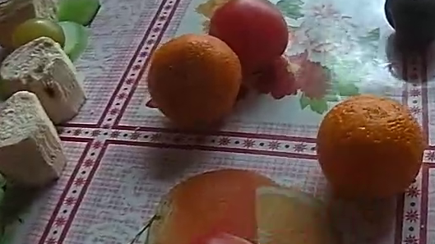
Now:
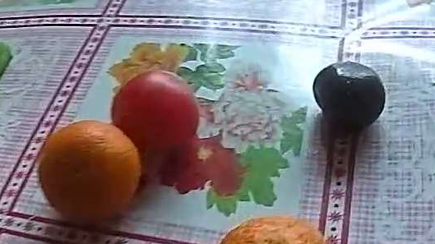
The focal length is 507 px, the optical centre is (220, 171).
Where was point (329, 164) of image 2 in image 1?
[404, 71]
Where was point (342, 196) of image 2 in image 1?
[419, 94]
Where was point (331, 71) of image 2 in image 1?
out of view
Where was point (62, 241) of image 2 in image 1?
[168, 144]
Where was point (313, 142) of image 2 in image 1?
[388, 54]
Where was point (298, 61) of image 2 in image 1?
out of view
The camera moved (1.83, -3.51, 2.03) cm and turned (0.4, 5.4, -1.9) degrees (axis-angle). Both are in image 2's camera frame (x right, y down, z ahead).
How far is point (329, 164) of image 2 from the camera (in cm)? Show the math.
Match in image 1: (404, 71)
Lens distortion: too large to triangulate
Estimated depth ≈ 18.2 cm
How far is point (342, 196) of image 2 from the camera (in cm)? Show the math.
Match in image 1: (419, 94)
Lens distortion: too large to triangulate
Estimated depth ≈ 17.2 cm
